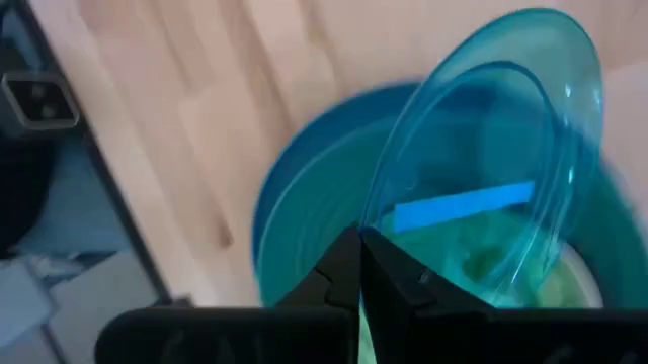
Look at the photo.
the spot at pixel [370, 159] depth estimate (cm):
21.9
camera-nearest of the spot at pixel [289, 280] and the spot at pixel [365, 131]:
spot at pixel [365, 131]
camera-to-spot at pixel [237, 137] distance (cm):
26.8
